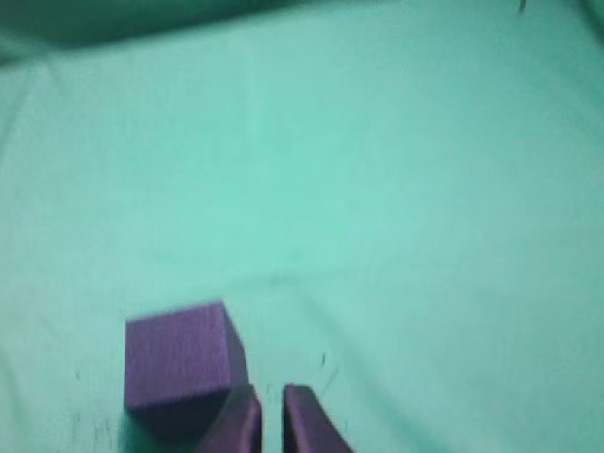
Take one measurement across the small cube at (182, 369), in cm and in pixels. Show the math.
Actual size ≈ 7.0 cm
Endpoints: (170, 313), (197, 437)
Apparent size = √((197 - 170)² + (437 - 313)²) = 127 px
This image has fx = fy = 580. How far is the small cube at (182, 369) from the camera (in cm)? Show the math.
Depth = focal length × actual size / apparent size = 580 × 7.0 / 127 = 32.0 cm
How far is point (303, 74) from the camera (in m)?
0.552
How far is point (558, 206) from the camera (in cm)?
39.4
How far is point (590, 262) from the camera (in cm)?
36.0
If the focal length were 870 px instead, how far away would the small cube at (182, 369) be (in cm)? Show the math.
Depth = focal length × actual size / apparent size = 870 × 7.0 / 127 = 48.0 cm
